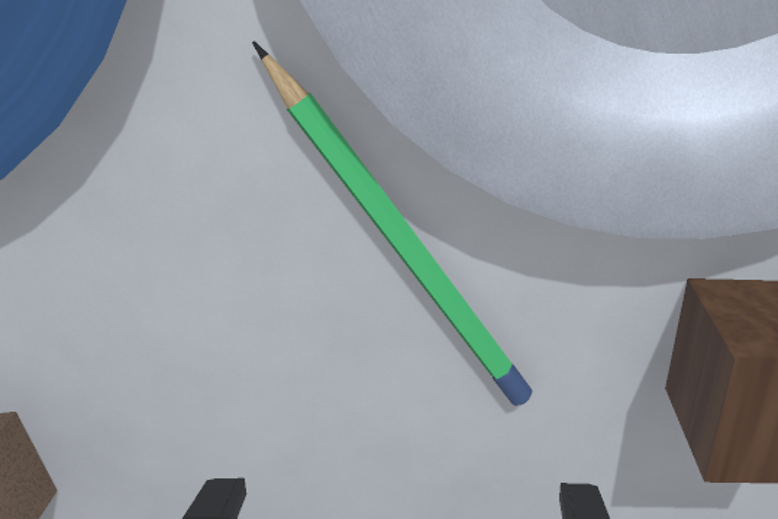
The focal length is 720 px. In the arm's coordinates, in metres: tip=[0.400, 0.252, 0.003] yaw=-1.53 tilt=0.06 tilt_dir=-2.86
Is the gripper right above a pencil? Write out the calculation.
Pencil: pixel (394, 229)
Spot straight below the gripper: (422, 261)
Error right in the image ≈ -0.009 m
Error up in the image ≈ 0.010 m
Image right, in the arm's axes = (cos(yaw), sin(yaw)) = (cos(-1.53), sin(-1.53)) = (0.041, -0.999)
Image up, in the arm's axes = (-sin(yaw), cos(yaw)) = (0.999, 0.041)
Move = error right × image right + error up × image up = -0.009 × (0.041, -0.999) + 0.010 × (0.999, 0.041) = (0.010, 0.009) m
Target = tip + move = (0.400, 0.252) + (0.010, 0.009) = (0.410, 0.261) m
Length of the move = √(0.010² + 0.009²) = 0.013 m
Lined up (within 0.02 m)? 0.013 < 0.02, so yes
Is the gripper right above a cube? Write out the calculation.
Cube: pixel (775, 382)
Spot straight below the gripper: (422, 261)
Error right in the image ≈ 0.096 m
Error up in the image ≈ -0.017 m
Image right, in the arm's axes = (cos(yaw), sin(yaw)) = (cos(-1.53), sin(-1.53)) = (0.041, -0.999)
Image up, in the arm's axes = (-sin(yaw), cos(yaw)) = (0.999, 0.041)
Move = error right × image right + error up × image up = 0.096 × (0.041, -0.999) + (-0.017) × (0.999, 0.041) = (-0.013, -0.097) m
Target = tip + move = (0.400, 0.252) + (-0.013, -0.097) = (0.387, 0.155) m
Length of the move = √((-0.013)² + (-0.097)²) = 0.098 m
Lined up (within 0.02 m)? 0.098 ≥ 0.02, so no
